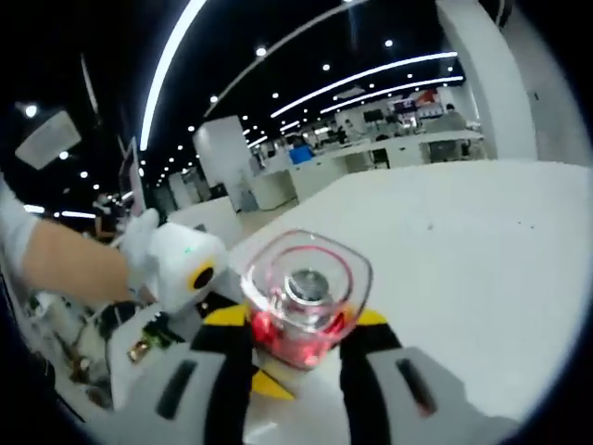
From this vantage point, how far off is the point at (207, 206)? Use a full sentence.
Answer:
The point at (207, 206) has a depth from the camera of 187.5 centimetres.
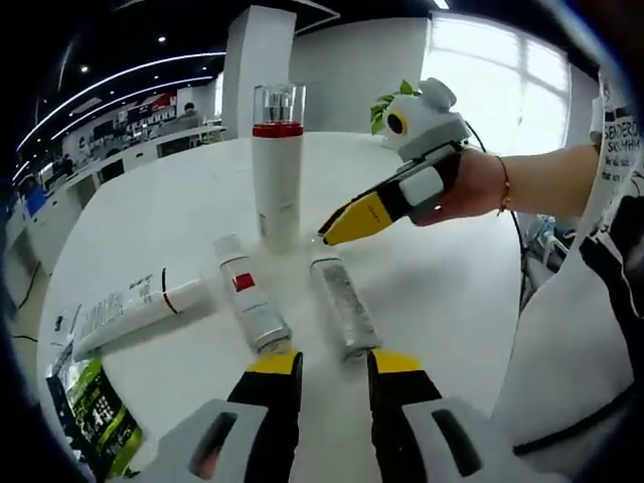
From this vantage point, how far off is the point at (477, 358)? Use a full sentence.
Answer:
The point at (477, 358) has a depth from the camera of 13.7 centimetres.
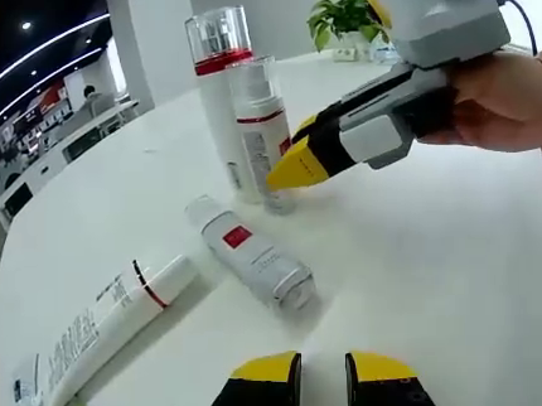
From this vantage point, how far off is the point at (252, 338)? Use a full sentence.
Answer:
The point at (252, 338) has a depth from the camera of 13.5 centimetres.
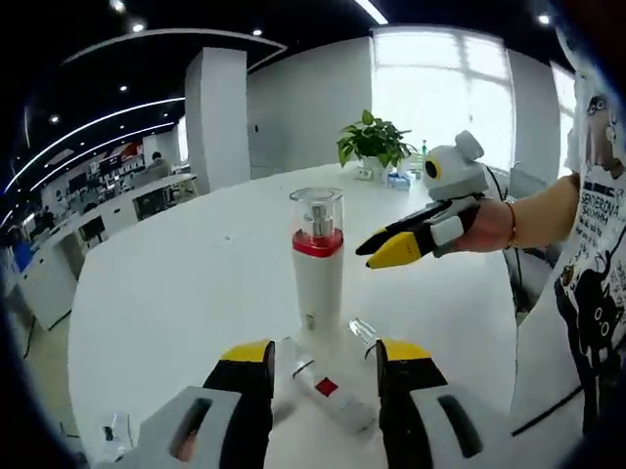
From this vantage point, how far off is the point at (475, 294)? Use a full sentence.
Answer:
The point at (475, 294) has a depth from the camera of 27.0 centimetres.
